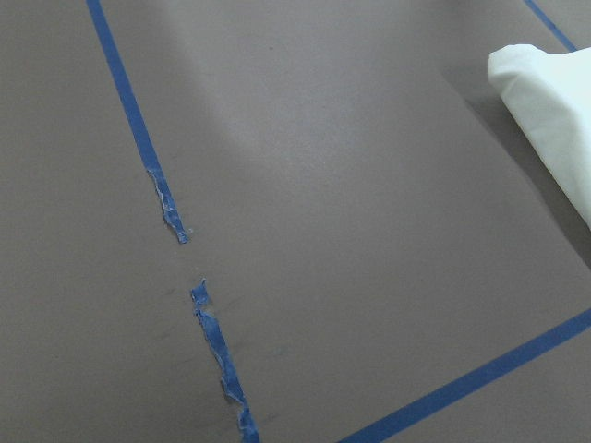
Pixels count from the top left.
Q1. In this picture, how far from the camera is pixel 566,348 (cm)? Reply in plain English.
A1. Approximately 26.9 centimetres.

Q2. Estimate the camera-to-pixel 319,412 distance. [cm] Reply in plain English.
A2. 23.5 centimetres, roughly.

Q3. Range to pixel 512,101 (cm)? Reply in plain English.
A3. It's about 33.6 centimetres away.

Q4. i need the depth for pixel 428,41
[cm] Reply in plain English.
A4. 38.0 centimetres.

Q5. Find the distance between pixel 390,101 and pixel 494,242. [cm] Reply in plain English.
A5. My estimate is 13.4 centimetres.

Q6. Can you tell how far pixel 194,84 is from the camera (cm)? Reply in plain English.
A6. Its depth is about 32.3 centimetres.

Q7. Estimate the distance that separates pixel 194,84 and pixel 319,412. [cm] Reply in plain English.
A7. I'd say 24.3 centimetres.

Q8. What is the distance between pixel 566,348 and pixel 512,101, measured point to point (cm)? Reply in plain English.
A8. About 18.7 centimetres.

